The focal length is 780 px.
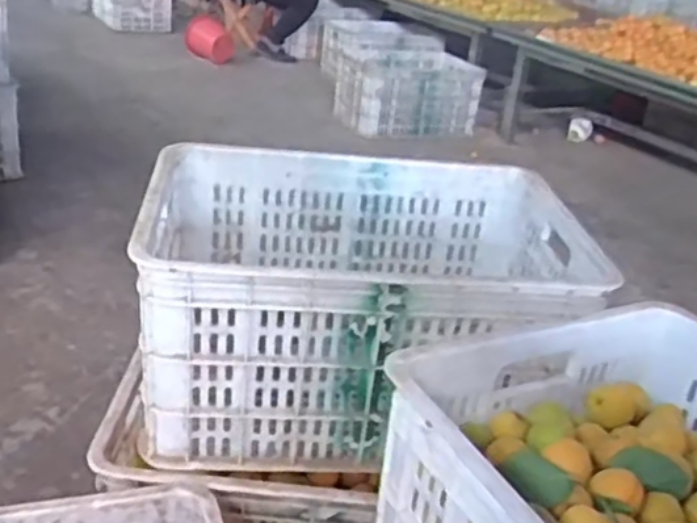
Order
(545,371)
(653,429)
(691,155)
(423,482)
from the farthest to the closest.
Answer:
(691,155)
(545,371)
(653,429)
(423,482)

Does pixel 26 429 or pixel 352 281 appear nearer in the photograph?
pixel 352 281

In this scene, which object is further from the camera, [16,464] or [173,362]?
[16,464]

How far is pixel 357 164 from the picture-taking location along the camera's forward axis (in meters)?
1.111

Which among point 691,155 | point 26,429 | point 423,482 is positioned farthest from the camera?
point 691,155

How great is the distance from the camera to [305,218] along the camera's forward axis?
1.132 metres

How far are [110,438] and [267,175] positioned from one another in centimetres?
40.8

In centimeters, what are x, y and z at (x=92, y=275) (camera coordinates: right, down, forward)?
(-58.5, 3.1, 178.6)

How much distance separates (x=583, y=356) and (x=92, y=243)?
130.2 centimetres

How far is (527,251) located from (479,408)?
41.6 centimetres

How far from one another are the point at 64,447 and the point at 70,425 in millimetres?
67

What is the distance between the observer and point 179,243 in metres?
1.138

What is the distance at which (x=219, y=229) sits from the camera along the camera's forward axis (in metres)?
1.126

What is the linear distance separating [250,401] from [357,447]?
141 millimetres

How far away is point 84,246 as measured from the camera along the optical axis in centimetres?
183.8

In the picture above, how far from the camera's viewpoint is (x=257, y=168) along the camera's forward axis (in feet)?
3.593

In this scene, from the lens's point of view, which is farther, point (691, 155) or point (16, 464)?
point (691, 155)

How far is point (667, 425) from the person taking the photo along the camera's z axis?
2.353 feet

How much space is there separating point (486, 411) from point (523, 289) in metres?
0.162

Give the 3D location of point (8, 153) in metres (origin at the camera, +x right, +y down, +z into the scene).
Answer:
(-1.003, -0.320, 2.304)

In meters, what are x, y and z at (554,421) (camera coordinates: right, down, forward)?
(0.191, 0.148, 0.731)

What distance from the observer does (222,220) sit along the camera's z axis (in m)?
1.121

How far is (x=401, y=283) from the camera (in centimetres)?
79.7
